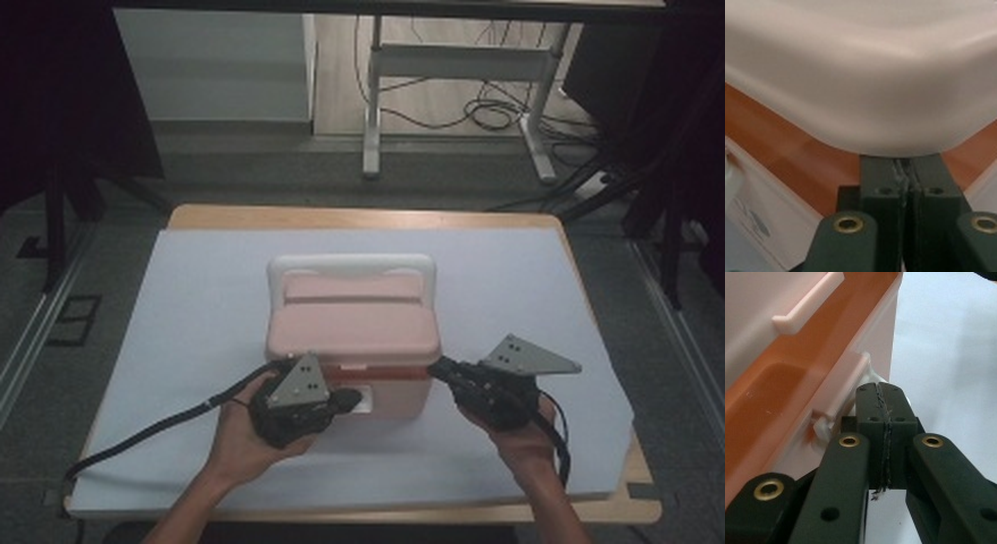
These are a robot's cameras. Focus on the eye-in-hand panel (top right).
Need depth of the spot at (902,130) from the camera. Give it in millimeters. 86 mm from the camera.
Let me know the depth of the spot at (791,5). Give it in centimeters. Approximately 11.2 cm.
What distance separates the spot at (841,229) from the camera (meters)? Its depth is about 0.069 m.
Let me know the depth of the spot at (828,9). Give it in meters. 0.105 m, roughly.
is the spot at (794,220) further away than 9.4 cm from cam Yes
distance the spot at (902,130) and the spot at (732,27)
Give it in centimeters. Somewhere around 7.4 cm.
